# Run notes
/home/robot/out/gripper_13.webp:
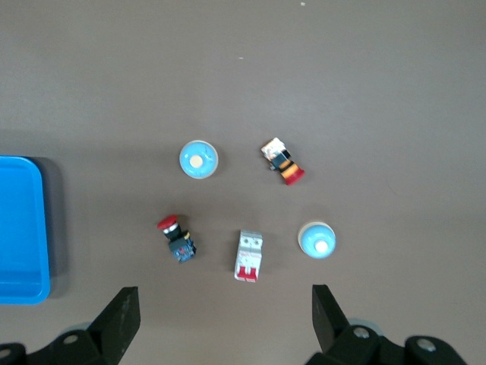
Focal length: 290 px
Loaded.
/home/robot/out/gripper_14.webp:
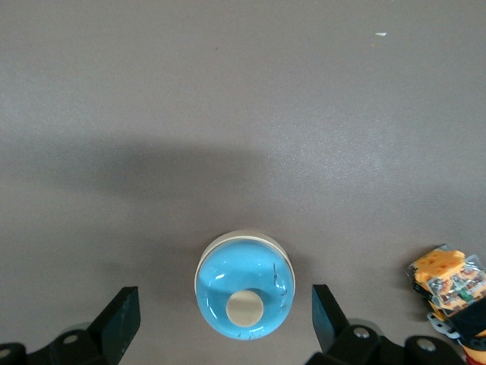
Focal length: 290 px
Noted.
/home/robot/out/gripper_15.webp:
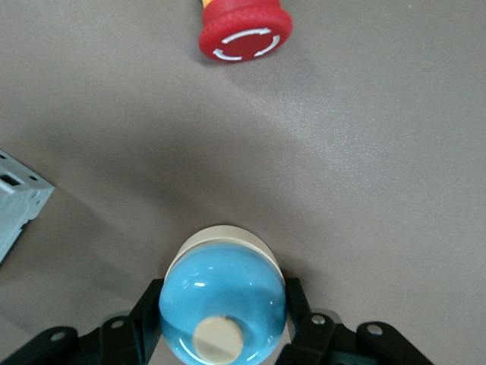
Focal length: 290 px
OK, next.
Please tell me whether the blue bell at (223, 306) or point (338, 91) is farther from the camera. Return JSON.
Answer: {"answer": "point (338, 91)"}
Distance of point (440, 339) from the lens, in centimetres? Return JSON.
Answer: {"answer_cm": 15.7}
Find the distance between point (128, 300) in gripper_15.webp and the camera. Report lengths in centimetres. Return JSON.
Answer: {"answer_cm": 15.4}
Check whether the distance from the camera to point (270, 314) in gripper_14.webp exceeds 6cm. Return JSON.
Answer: {"answer": true}
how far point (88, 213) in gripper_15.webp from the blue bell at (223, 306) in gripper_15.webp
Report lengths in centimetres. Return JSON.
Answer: {"answer_cm": 8.3}
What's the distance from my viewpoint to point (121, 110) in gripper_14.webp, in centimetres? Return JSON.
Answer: {"answer_cm": 18.8}
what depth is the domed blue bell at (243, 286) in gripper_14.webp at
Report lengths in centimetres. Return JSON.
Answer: {"answer_cm": 15.8}
